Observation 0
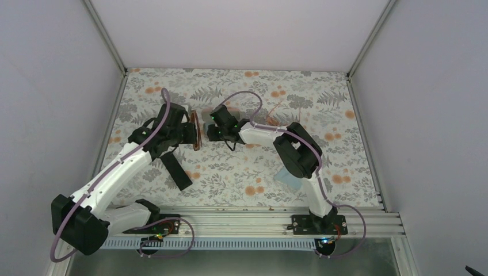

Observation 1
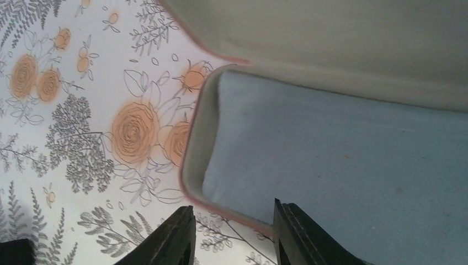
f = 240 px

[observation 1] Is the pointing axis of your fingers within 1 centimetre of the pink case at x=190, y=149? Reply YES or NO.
NO
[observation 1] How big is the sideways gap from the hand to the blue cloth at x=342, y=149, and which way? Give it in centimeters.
4.4 centimetres right
